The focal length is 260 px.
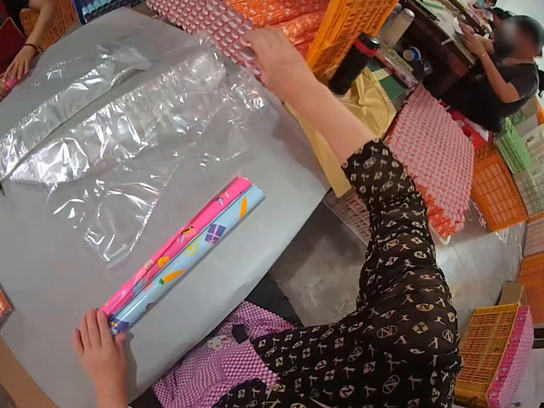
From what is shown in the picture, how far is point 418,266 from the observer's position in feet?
0.728

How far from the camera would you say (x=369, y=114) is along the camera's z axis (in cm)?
69.6

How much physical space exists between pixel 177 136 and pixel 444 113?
3.866 feet

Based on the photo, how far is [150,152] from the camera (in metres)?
0.480

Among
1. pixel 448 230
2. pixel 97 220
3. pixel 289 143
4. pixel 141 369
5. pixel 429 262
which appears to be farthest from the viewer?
pixel 448 230

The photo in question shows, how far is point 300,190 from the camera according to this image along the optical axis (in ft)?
1.843

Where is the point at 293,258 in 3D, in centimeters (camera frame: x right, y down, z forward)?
(9.3, 22.4, 105.3)

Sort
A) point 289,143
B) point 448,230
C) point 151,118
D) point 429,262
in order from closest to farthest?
point 429,262 < point 151,118 < point 289,143 < point 448,230

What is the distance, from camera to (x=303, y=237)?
1.109 metres

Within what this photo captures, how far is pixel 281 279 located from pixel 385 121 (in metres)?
0.691

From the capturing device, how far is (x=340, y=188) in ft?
1.954

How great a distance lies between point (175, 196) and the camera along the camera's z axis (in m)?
0.463

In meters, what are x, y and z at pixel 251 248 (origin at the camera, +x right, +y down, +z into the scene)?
(-0.039, 0.085, 0.490)

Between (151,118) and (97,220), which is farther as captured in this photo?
(151,118)

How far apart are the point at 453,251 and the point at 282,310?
55.08 inches

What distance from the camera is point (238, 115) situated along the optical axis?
566 millimetres

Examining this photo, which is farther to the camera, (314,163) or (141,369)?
(314,163)

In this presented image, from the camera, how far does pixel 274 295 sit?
0.546m

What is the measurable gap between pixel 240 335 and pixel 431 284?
35.9cm

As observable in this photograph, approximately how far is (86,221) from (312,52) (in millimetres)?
601

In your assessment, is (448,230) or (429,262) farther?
(448,230)

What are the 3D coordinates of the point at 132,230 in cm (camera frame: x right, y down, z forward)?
(-25.8, 4.7, 42.6)

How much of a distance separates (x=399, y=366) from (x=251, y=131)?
20.65 inches
